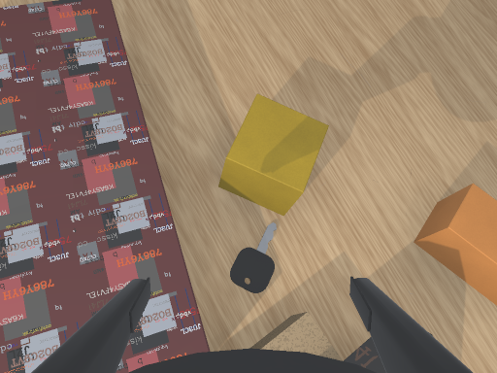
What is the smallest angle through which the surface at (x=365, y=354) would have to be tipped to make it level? Approximately 49 degrees.
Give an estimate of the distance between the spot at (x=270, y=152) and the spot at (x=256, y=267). Approximately 7 centimeters.
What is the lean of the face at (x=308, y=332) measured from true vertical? Approximately 90 degrees.
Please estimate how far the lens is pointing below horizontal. Approximately 68 degrees.
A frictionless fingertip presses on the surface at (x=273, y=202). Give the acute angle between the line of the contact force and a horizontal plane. Approximately 0 degrees.
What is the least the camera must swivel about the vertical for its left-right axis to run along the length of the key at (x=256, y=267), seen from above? Approximately 65 degrees.
